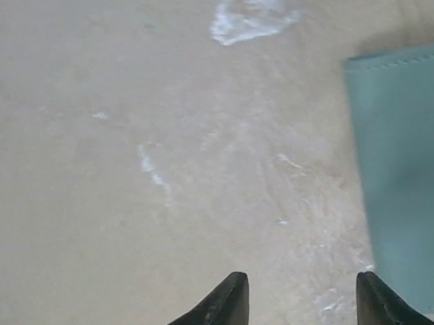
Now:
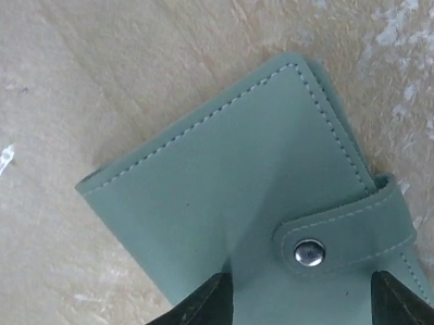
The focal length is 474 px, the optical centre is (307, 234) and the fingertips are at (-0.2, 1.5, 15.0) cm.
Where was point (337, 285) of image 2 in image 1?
out of view
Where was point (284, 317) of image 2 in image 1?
out of view
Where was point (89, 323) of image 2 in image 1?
[278, 182]
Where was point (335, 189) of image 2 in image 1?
out of view
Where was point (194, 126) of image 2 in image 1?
out of view
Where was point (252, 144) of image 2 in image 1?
out of view
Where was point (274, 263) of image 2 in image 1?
out of view
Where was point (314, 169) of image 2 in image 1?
out of view
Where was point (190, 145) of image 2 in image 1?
out of view
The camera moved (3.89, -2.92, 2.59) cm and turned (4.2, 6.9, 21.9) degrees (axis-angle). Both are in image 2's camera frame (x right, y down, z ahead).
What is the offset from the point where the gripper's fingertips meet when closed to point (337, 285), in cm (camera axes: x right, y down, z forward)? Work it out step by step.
Match in image 1: out of view, so can't triangulate
Depth: about 16.0 cm
Right of the camera = (x - centre x) * depth / focal length = (337 - 307) * 16.0 / 474 = 1.0 cm
Down from the camera = (y - centre y) * depth / focal length = (285 - 234) * 16.0 / 474 = 1.7 cm
From the fingertips = (right, down, depth) - fingertips = (1.0, 1.7, 16.0) - (-0.2, 1.5, 15.0) = (1.2, 0.2, 1.0) cm
If I closed now, would that point be between the fingertips? yes
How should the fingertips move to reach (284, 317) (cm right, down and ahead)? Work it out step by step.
Match in image 1: out of view, so can't triangulate
Depth: about 16.3 cm
Right of the camera = (x - centre x) * depth / focal length = (284 - 307) * 16.3 / 474 = -0.8 cm
Down from the camera = (y - centre y) * depth / focal length = (317 - 234) * 16.3 / 474 = 2.9 cm
From the fingertips = (right, down, depth) - fingertips = (-0.8, 2.9, 16.3) - (-0.2, 1.5, 15.0) = (-0.6, 1.4, 1.3) cm
If I closed now, would that point be between the fingertips? no
